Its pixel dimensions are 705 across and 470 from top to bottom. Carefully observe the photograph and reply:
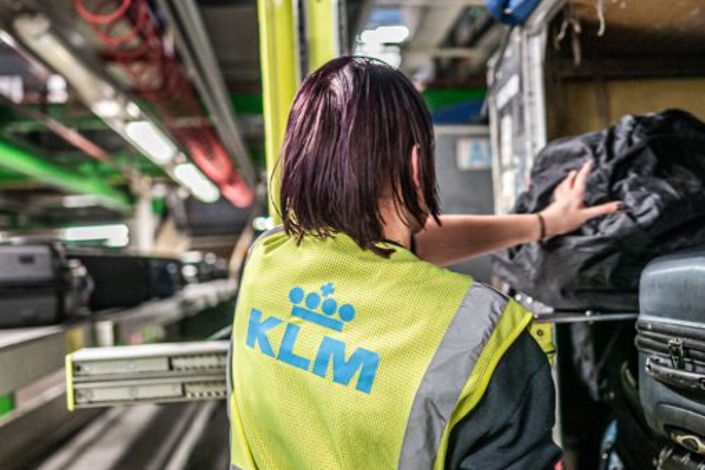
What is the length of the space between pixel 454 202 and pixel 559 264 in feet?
6.33

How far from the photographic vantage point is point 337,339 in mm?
1108

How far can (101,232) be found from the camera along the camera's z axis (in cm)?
1861

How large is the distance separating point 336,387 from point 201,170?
9.27m

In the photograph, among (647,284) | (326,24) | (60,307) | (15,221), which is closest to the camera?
(647,284)

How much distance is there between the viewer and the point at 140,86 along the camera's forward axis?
6.50 meters

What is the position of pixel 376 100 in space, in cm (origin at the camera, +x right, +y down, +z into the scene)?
(4, -21, 118)

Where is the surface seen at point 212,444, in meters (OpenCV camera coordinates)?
(-1.19, 1.82, 6.82)

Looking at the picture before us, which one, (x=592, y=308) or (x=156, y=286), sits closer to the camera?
(x=592, y=308)

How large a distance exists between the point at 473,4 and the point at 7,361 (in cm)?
366

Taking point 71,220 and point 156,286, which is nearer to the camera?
point 156,286

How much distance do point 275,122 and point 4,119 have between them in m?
6.64

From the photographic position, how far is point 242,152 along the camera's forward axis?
29.9ft

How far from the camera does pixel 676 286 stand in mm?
1566

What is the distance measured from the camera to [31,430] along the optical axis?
606cm

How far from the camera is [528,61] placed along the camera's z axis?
2.61 metres

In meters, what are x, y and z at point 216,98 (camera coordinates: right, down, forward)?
(-1.10, -1.12, 6.59)

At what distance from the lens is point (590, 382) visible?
2436mm

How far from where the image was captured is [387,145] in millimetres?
1182

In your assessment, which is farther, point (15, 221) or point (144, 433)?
point (15, 221)

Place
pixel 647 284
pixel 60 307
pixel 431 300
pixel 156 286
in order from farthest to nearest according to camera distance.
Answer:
pixel 156 286
pixel 60 307
pixel 647 284
pixel 431 300

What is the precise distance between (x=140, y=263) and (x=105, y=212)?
13567mm

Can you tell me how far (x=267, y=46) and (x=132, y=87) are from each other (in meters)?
4.49
